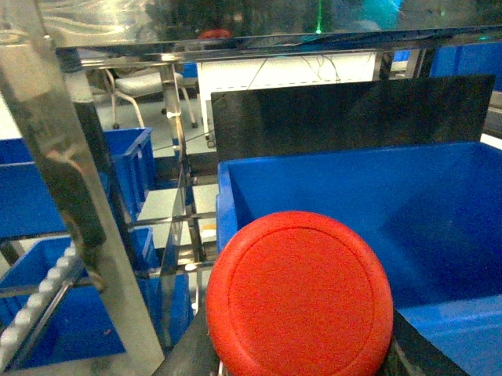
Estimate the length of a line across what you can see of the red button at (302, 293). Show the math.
True size ≈ 3.9 cm
Edge pixels: (207, 293), (391, 293)
Size in the image = 391 − 207 = 184 px
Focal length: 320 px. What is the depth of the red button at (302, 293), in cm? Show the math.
Depth = focal length × true size ÷ size in the image = 320 × 3.9 ÷ 184 = 6.8 cm
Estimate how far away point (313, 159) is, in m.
0.523
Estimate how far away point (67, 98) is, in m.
0.190
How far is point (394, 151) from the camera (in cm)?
53.7
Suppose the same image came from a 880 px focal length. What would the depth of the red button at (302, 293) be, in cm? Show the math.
Depth = focal length × true size ÷ size in the image = 880 × 3.9 ÷ 184 = 18.7 cm
